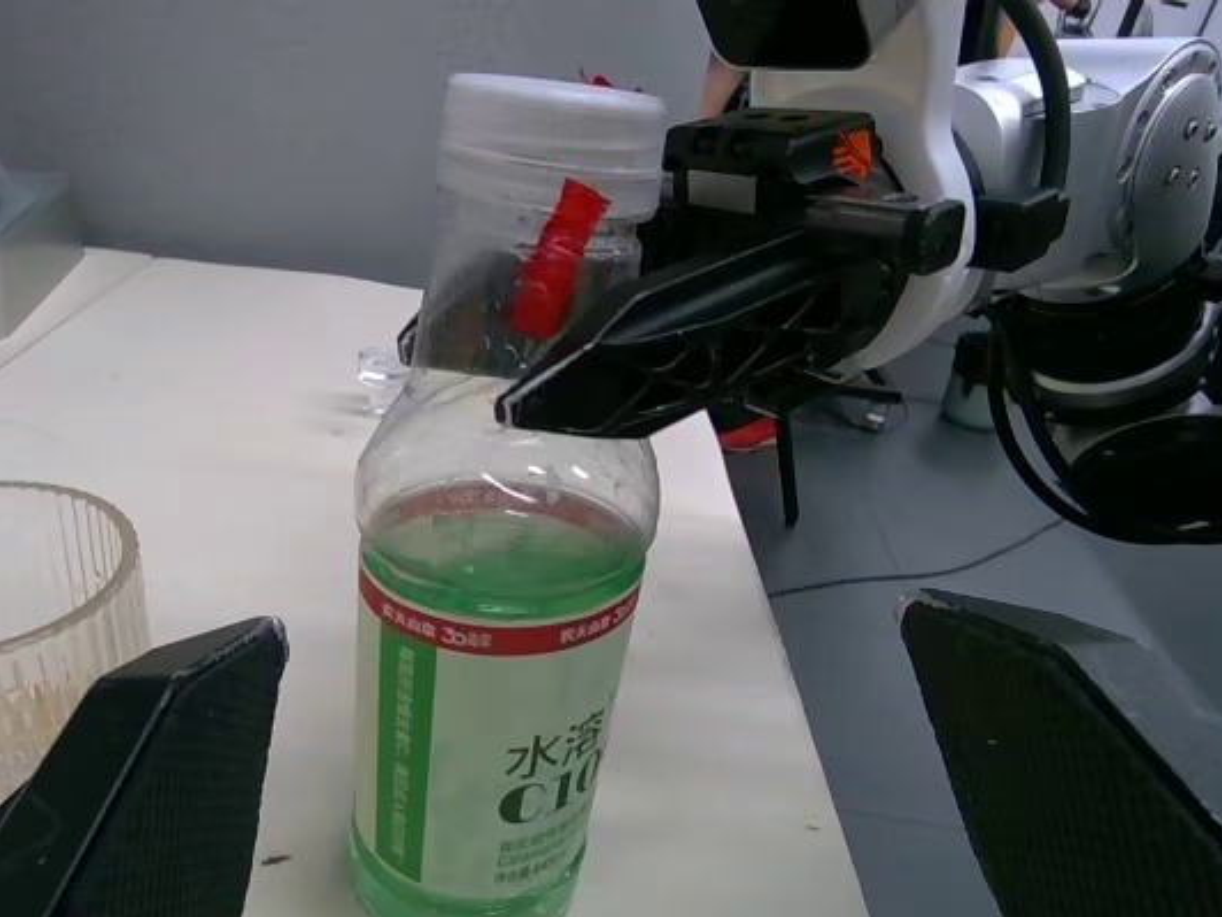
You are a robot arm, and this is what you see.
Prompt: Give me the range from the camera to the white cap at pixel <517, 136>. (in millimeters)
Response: Estimated at 144 millimeters.

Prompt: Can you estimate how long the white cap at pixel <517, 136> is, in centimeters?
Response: It measures roughly 3.7 centimeters.

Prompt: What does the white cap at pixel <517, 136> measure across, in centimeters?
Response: That'd be about 1.9 centimeters.

